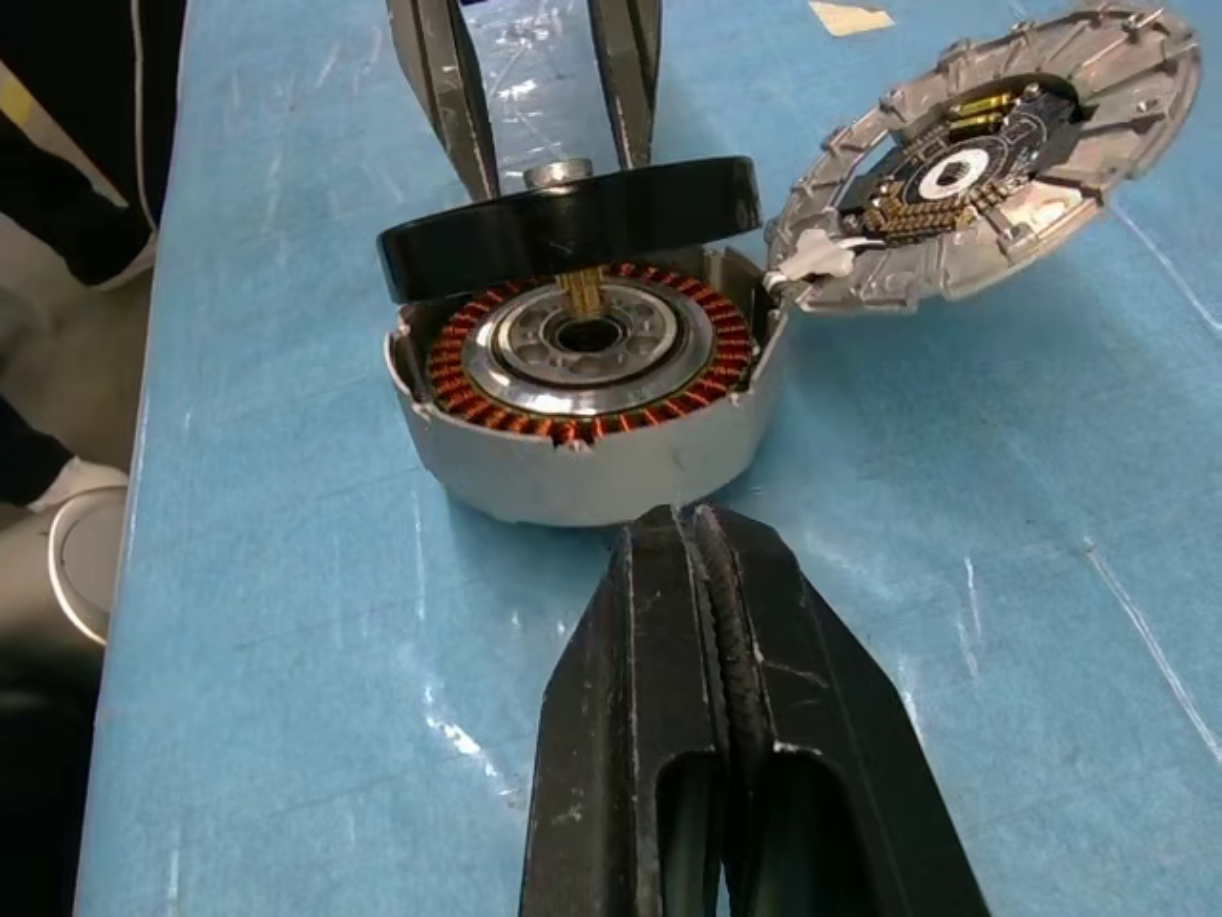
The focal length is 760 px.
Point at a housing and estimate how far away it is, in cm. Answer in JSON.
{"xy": [585, 390], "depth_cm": 15.8}
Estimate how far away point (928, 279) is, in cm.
15.0
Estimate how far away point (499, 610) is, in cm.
17.4
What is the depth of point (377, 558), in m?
0.184
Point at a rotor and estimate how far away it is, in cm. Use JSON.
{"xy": [568, 214], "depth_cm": 12.4}
